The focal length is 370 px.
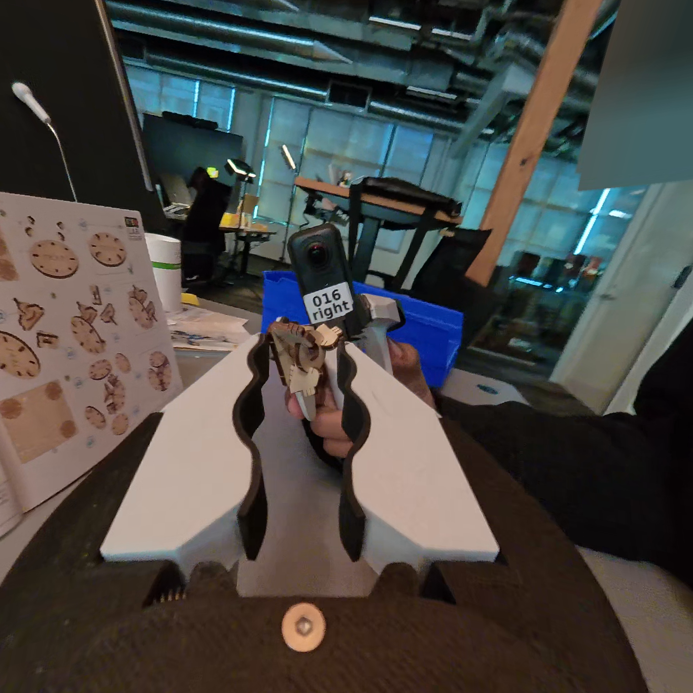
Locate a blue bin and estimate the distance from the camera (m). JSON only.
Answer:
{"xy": [427, 337], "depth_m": 0.480}

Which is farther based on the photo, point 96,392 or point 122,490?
point 96,392

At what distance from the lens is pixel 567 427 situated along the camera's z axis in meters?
0.339

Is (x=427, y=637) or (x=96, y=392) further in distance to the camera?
(x=96, y=392)

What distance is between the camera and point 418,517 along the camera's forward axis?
0.068 meters

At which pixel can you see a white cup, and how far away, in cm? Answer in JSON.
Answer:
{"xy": [165, 265], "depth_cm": 54.5}

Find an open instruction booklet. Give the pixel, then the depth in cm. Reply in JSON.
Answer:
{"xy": [14, 341], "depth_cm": 18.5}

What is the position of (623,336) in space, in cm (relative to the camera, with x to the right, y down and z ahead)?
(221.2, -4.8, 324.5)

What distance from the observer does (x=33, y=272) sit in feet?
0.664

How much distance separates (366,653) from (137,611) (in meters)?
0.034

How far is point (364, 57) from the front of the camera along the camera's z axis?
15.610ft

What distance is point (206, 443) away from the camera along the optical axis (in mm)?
80

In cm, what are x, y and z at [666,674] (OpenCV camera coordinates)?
(17.5, 18.2, 20.7)

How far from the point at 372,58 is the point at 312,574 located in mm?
5760

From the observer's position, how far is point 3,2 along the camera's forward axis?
233 mm

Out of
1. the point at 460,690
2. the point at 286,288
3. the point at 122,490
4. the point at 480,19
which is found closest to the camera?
the point at 460,690

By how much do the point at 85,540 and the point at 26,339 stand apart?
195 millimetres

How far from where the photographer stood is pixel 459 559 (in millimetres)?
62

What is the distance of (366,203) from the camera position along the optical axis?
1.701m
